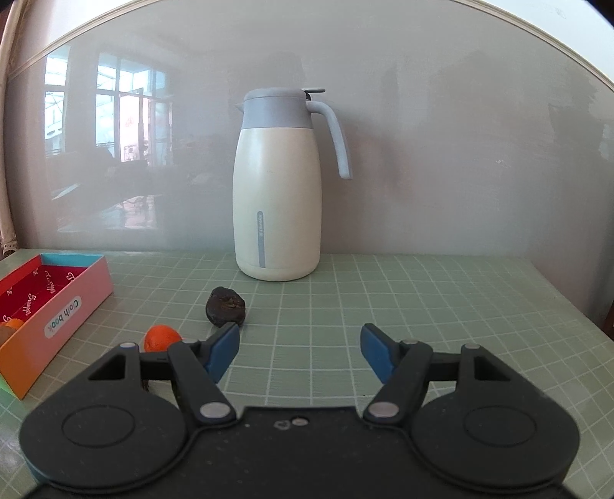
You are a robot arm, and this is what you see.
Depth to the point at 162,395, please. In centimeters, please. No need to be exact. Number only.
19
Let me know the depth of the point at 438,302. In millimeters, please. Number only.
354
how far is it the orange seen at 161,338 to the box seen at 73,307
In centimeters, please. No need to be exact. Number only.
15
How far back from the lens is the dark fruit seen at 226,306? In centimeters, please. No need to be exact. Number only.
30
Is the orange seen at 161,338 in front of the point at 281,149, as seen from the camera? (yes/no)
Yes.
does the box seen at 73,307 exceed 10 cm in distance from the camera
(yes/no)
Yes.
